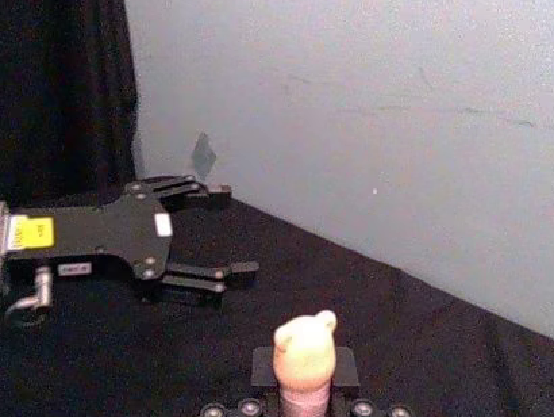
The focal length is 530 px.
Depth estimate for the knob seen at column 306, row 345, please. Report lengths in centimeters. around 13.7 cm
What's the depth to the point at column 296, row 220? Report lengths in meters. around 0.692 m
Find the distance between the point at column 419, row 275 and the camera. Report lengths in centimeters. around 55.8 cm
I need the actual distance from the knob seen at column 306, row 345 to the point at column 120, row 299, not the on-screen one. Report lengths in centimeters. around 41.3 cm
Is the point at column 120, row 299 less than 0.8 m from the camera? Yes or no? yes
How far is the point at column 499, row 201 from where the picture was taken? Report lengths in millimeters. around 469 mm
